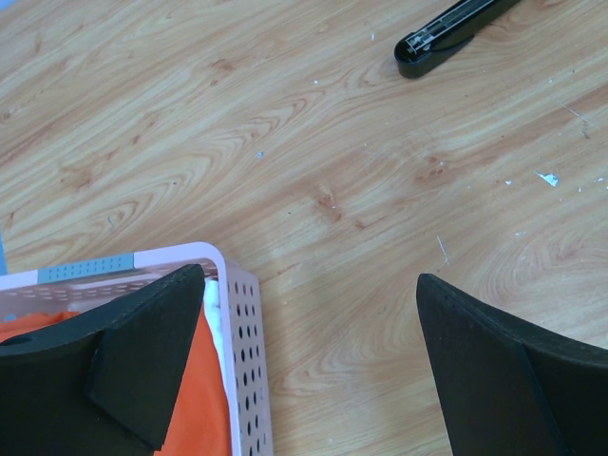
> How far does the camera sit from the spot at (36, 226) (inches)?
Approx. 14.9 inches.
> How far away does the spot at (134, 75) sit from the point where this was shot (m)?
Approx. 0.388 metres.
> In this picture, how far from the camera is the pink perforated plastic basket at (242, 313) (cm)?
Approx. 25.8 centimetres.
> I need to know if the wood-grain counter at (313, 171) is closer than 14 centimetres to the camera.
No.
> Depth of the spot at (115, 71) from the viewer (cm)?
Approx. 39.5 centimetres.
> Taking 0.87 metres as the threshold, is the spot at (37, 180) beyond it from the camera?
No.
